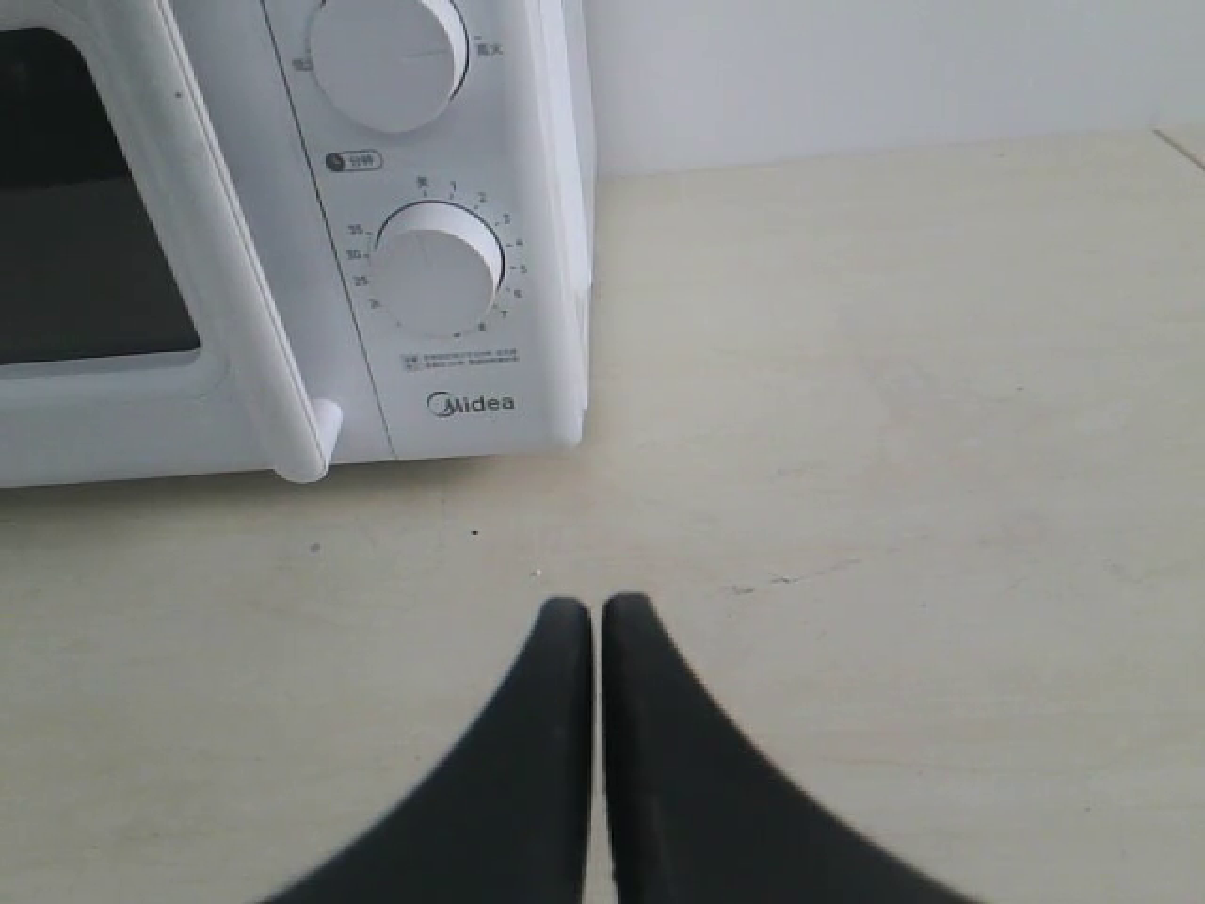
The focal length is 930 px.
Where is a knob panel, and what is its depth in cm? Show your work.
Position in the image: (437, 270)
Edges: (437, 202), (437, 336)
Size in the image = 336 - 202 = 134 px
Actual size ≈ 5.0 cm
Distance = focal length · actual size / size in the image = 930 · 5.0 / 134 = 34.7 cm
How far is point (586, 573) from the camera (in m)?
0.367
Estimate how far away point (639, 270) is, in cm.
56.6
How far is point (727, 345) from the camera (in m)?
0.490
